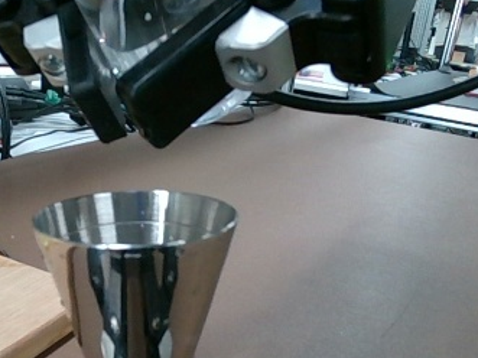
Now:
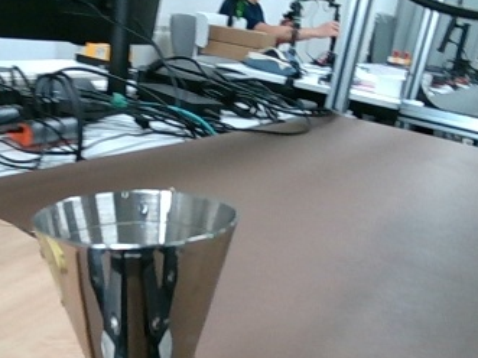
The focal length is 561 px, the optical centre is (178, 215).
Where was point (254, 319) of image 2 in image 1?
hidden
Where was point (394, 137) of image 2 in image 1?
[340, 123]
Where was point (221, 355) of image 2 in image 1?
hidden
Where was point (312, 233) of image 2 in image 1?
[246, 217]
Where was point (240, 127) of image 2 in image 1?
hidden
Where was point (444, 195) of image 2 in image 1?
[385, 174]
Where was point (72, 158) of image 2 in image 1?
out of view
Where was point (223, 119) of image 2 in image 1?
hidden
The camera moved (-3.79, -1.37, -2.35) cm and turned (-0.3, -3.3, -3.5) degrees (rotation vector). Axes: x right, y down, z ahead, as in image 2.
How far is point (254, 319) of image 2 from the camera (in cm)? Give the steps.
Same point in image 1: hidden, so can't triangulate
Estimated depth ≈ 38.7 cm
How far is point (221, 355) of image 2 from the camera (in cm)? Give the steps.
Same point in image 1: hidden, so can't triangulate
Estimated depth ≈ 34.2 cm
